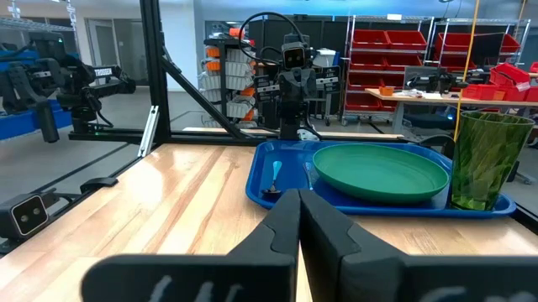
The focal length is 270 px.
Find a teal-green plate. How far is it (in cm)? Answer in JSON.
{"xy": [378, 173], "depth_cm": 56.4}
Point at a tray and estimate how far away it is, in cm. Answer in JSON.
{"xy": [292, 152], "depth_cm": 68.7}
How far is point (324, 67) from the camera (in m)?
0.566
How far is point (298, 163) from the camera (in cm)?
62.2
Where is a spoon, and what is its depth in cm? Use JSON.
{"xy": [271, 191], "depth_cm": 47.5}
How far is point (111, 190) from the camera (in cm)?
48.3
